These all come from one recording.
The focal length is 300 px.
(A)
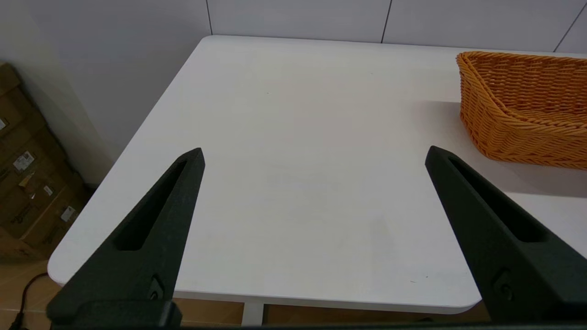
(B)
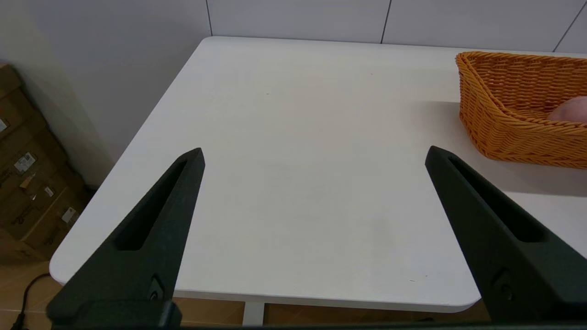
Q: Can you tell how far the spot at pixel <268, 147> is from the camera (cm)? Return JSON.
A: {"answer_cm": 40.9}
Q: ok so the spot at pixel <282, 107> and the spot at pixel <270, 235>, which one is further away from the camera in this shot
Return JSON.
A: {"answer": "spot at pixel <282, 107>"}
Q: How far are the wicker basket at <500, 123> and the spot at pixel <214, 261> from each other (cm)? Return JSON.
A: {"answer_cm": 35.2}
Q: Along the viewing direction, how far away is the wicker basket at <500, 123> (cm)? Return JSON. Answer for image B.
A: {"answer_cm": 34.2}
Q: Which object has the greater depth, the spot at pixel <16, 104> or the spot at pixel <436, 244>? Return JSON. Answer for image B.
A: {"answer": "spot at pixel <16, 104>"}
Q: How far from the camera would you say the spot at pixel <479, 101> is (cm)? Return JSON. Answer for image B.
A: {"answer_cm": 37.8}
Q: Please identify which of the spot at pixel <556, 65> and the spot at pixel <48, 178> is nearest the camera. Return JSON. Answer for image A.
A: {"answer": "spot at pixel <556, 65>"}
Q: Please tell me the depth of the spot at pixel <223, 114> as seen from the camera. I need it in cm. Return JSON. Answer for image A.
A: {"answer_cm": 45.8}
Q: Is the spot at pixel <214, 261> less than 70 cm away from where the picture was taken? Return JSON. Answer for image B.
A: {"answer": true}
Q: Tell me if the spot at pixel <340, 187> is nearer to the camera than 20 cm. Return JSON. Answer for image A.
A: {"answer": false}
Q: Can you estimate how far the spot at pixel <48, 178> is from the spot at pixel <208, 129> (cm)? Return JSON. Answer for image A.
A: {"answer_cm": 92.2}
